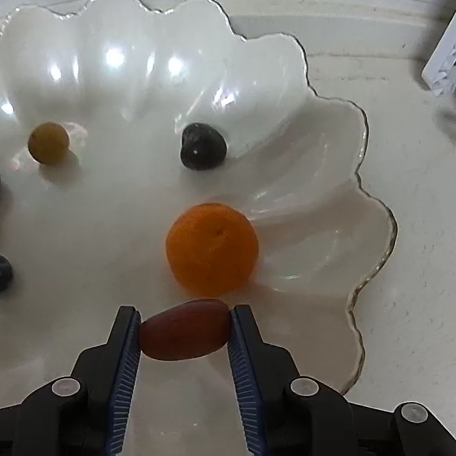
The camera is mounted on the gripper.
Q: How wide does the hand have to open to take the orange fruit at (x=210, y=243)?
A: Approximately 0.044 m
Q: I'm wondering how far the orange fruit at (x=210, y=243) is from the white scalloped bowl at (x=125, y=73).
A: Approximately 0.137 m
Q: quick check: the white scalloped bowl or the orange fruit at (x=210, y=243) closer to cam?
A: The orange fruit
